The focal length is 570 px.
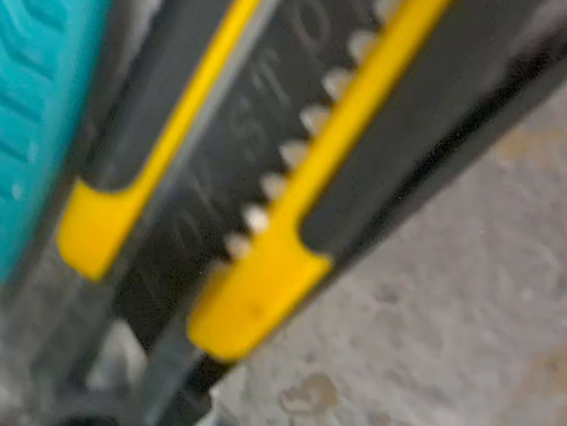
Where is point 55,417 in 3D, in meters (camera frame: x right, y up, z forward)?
(-0.036, -0.031, 0.089)

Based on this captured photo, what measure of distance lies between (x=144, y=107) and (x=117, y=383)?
0.133 feet

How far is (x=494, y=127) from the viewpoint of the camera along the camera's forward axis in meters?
0.084

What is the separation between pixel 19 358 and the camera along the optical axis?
3.50 inches

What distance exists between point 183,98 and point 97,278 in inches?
1.08

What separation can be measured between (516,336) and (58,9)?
0.260 feet

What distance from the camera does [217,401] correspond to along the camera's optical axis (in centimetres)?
9.9

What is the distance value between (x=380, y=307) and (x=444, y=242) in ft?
0.041

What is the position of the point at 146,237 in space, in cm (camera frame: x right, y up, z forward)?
(-1.7, -0.3, 7.1)

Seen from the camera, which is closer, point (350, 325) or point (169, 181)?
point (169, 181)

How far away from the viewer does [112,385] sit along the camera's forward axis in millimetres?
83

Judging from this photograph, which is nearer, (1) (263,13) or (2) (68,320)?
(1) (263,13)

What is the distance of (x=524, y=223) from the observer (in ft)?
0.307

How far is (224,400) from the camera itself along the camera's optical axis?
0.324 ft

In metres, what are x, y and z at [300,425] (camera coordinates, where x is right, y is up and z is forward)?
(0.001, -0.032, 0.103)

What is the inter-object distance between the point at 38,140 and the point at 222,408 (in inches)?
2.19

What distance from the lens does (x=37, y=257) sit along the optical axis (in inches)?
3.23

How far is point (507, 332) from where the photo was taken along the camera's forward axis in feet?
0.331

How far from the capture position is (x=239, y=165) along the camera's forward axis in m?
0.067

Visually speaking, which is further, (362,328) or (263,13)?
(362,328)
